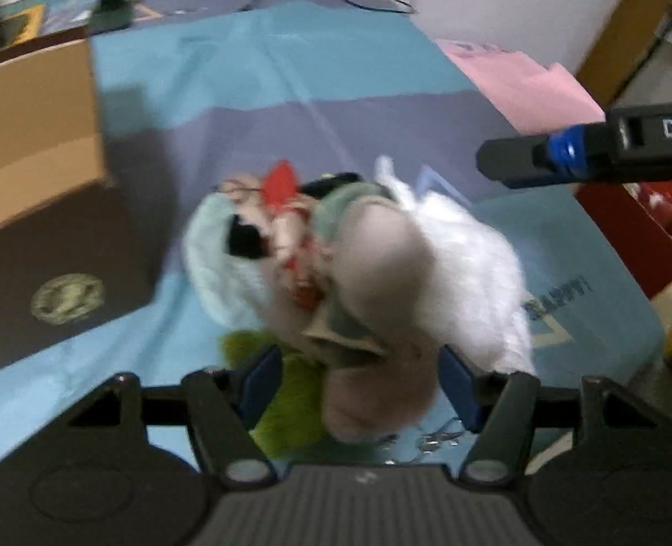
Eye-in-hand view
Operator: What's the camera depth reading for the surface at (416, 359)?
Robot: 0.17 m.
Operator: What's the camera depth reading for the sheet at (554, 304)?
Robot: 0.30 m.
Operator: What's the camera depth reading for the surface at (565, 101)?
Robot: 0.63 m.
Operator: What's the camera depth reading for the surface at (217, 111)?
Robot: 0.35 m.
